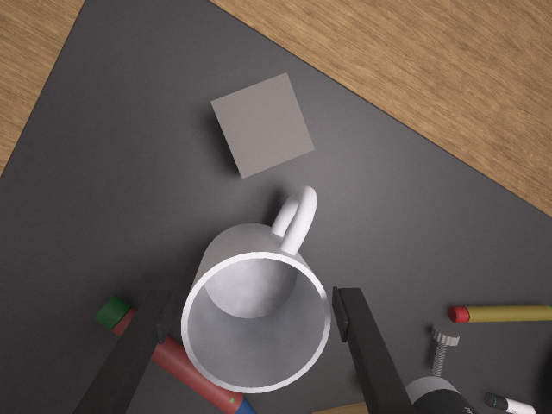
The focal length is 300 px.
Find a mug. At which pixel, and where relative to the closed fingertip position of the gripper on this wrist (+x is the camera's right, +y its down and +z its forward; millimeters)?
(258,304), offset (-3, 26, 70)

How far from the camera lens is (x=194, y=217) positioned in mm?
213

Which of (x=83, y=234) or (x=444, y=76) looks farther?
(x=444, y=76)

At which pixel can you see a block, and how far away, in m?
[263,125], 0.168 m

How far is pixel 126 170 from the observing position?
8.01 inches

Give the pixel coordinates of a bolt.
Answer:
(442, 345)

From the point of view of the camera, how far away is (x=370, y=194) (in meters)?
0.228

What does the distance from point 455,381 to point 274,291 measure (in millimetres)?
181

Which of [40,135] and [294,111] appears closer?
[294,111]

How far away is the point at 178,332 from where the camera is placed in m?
0.223

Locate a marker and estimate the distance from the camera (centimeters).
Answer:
(175,361), 20.7 centimeters

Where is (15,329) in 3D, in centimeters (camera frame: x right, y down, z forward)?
(-17.9, 8.4, 20.8)

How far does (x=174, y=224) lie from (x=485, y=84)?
1286mm

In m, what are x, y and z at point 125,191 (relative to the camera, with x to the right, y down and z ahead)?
(-0.102, -0.011, 0.205)

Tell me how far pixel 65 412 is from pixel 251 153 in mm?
232

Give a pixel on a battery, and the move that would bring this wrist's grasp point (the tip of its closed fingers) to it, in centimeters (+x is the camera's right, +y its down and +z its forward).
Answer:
(508,404), offset (20.8, 12.3, 10.4)

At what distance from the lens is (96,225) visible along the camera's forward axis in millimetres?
206

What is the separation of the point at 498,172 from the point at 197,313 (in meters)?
1.322

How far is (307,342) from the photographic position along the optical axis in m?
0.167

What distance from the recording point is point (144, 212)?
8.21 inches

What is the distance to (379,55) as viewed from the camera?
40.50 inches

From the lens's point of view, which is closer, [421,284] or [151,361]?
[151,361]
